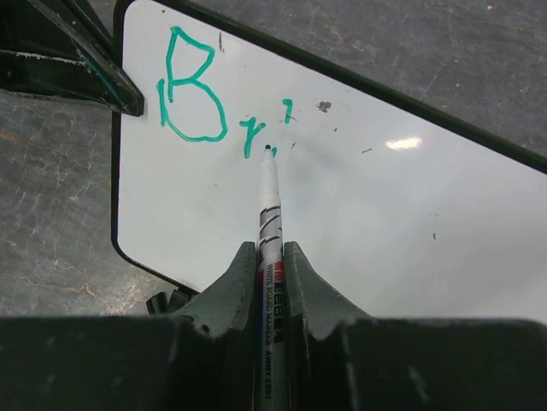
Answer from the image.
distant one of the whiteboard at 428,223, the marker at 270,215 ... The whiteboard
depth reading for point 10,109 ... 352mm
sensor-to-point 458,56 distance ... 368mm
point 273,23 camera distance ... 372mm
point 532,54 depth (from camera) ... 369mm
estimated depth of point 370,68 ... 364mm
